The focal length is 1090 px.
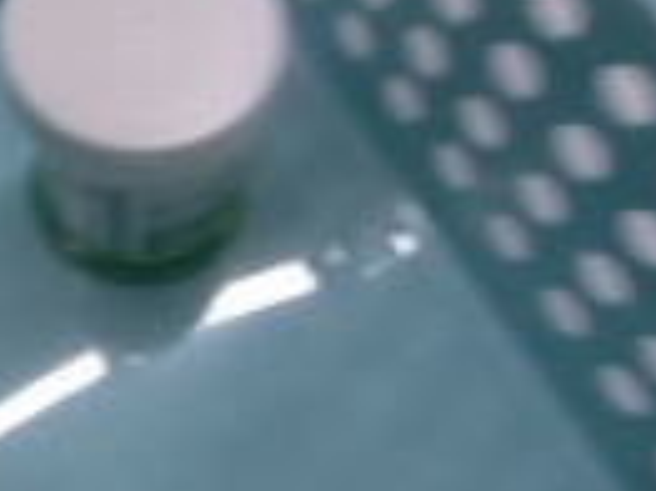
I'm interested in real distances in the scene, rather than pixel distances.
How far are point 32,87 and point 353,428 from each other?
8.2 cm

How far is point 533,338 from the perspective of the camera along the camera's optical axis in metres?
0.191

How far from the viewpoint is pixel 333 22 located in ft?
0.645

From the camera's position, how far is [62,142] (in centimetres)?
14.6

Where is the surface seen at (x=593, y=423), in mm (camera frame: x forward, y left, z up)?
(188, -43, -29)

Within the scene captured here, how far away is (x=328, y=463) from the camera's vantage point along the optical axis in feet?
0.611

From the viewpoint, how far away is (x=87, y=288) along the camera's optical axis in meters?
0.191

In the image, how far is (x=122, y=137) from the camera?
0.143 m

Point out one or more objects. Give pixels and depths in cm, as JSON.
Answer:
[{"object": "jar", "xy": [142, 72], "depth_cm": 14.6}]

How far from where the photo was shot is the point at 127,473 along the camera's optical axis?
0.181 m

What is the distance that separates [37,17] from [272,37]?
0.033 m

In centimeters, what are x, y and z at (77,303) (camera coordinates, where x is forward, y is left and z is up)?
(19.0, 4.5, -1.0)

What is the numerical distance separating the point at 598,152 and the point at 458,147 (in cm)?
3.4

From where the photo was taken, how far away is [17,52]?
146 millimetres

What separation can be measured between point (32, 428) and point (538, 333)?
8.7 cm
